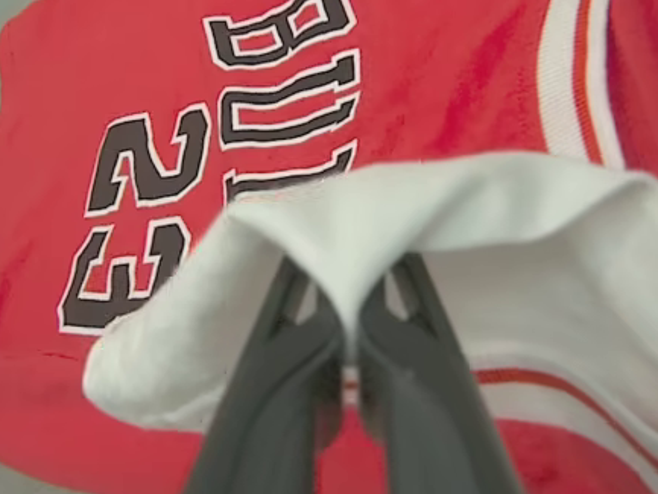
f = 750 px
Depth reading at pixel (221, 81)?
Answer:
around 0.263 m
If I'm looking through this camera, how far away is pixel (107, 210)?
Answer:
around 0.299 m
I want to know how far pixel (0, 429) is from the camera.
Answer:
around 0.297 m
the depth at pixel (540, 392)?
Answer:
around 0.138 m
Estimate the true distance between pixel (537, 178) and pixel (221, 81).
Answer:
around 0.182 m
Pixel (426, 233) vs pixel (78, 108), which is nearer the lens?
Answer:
pixel (426, 233)
